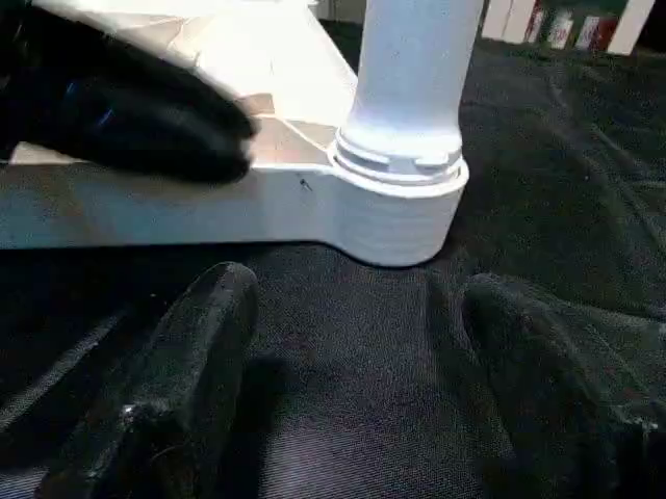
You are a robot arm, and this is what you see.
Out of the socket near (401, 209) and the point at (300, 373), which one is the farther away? The socket near (401, 209)
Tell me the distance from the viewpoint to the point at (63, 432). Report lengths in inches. 4 in
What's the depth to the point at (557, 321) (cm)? 8 cm
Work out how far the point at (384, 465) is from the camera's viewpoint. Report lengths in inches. 4 in
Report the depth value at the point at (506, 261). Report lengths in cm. 18 cm
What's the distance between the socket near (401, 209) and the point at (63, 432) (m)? 0.13 m
